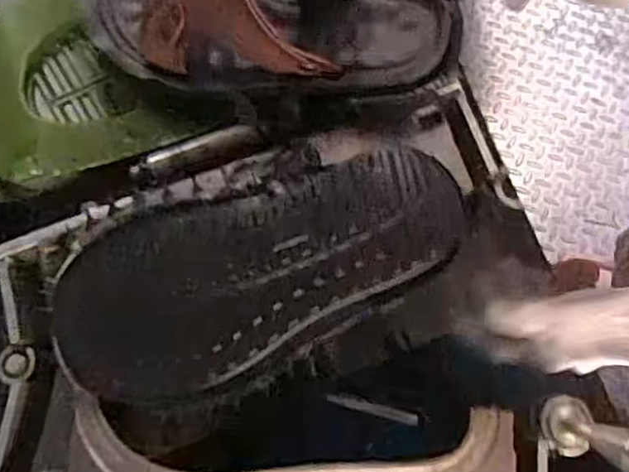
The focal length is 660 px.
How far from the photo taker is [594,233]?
47.26 inches

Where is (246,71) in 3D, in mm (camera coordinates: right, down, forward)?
(-48, -120, 479)

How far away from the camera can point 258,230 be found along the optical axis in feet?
1.49

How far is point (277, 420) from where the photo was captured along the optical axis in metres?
0.59

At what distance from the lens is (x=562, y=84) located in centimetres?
127.3

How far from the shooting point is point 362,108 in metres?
0.48

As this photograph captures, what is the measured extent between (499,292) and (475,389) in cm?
10.8

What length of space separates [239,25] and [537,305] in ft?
0.95

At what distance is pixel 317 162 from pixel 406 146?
0.07 metres

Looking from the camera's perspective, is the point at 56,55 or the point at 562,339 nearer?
the point at 562,339

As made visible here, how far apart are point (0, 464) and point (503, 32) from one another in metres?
1.16

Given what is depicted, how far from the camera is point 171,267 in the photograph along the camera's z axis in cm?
46.3

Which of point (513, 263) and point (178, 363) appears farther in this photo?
point (513, 263)

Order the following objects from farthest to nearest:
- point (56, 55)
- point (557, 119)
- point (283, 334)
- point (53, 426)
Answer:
point (557, 119) > point (56, 55) > point (53, 426) > point (283, 334)

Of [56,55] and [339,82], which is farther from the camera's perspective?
[56,55]

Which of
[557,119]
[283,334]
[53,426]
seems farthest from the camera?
[557,119]

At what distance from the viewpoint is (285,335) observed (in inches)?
17.22

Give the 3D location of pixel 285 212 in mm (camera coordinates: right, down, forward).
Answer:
(-18, -17, 453)

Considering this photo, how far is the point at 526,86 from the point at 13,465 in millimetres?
1115

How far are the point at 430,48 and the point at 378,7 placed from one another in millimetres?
55

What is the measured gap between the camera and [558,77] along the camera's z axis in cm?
127.6

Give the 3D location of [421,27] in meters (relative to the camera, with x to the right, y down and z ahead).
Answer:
(0.077, -0.150, 0.454)

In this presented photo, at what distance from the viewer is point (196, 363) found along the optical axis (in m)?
0.44
